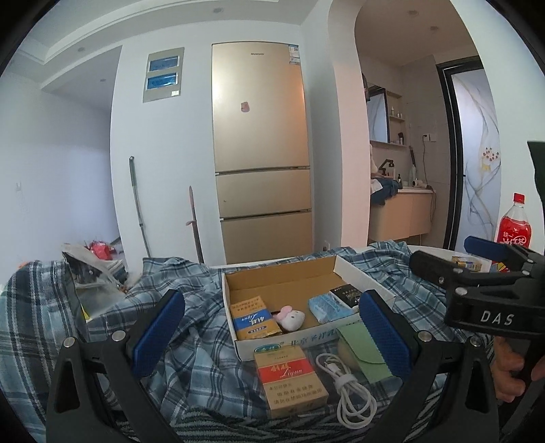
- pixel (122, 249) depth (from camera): 267.9 cm
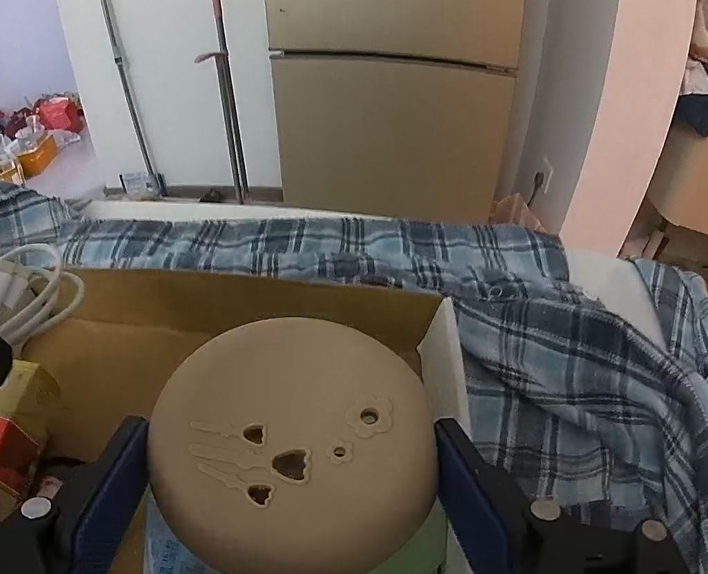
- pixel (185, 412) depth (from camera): 10.2 cm
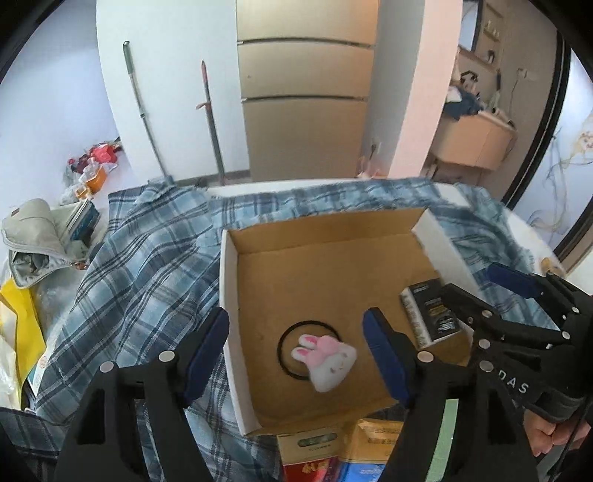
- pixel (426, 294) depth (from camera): 19.7 cm
